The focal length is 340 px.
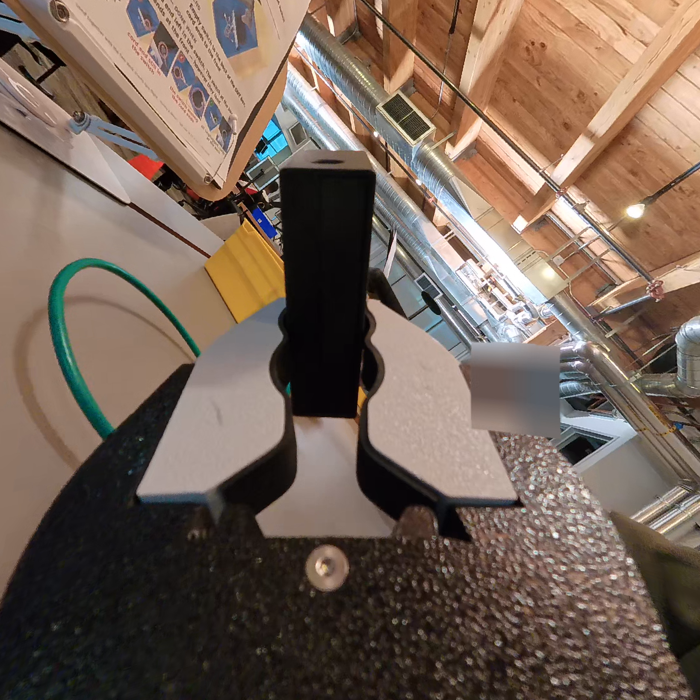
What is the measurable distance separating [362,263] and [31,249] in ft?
0.796

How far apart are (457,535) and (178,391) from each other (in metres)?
0.067

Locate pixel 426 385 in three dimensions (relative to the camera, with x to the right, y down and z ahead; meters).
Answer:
(0.019, 0.008, 0.088)

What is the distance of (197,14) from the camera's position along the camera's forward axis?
309mm

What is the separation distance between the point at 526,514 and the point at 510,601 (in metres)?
0.018

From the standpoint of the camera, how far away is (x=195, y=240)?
1.994ft

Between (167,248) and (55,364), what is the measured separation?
1.069 ft

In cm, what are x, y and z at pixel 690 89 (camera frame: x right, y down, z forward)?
(216.2, -167.1, 224.8)

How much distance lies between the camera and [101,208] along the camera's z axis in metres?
0.339

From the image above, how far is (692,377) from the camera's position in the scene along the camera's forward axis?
2.856m

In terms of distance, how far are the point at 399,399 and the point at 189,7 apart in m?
0.430

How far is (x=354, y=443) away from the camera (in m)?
0.686

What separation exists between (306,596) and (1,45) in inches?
88.30

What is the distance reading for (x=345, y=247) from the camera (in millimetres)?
92

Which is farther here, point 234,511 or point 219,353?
point 219,353

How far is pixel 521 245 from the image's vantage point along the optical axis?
376.6 cm

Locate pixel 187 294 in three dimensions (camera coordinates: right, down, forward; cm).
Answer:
(-19.9, -6.8, 40.4)

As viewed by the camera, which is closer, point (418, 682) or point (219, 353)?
point (418, 682)

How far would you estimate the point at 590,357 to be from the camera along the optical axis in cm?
348.9

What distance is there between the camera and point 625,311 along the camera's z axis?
387.6 centimetres
